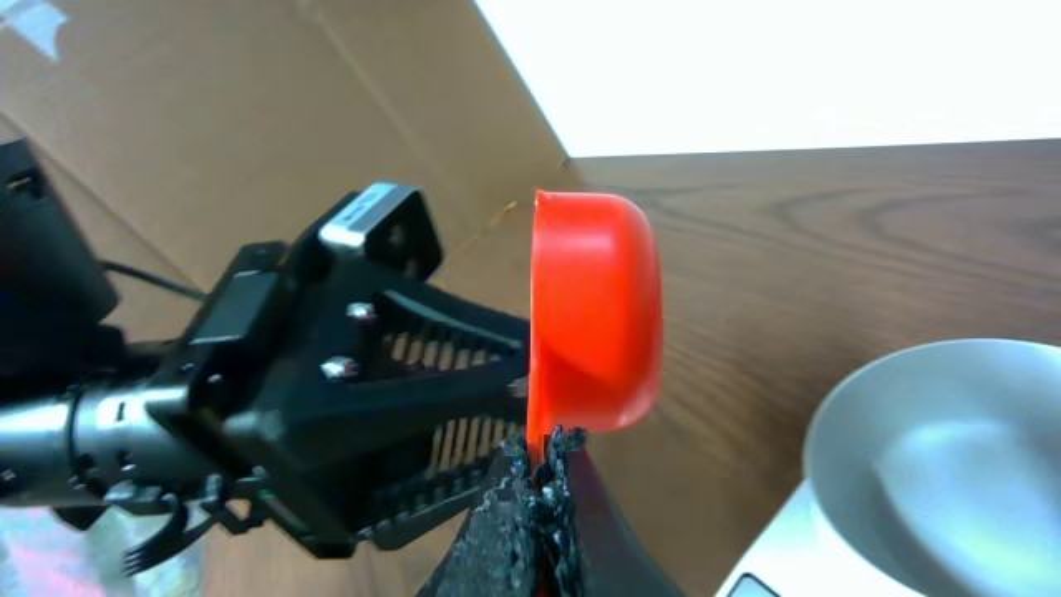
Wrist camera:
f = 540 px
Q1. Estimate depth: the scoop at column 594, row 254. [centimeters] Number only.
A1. 11.0

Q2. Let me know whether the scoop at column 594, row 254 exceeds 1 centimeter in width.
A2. yes

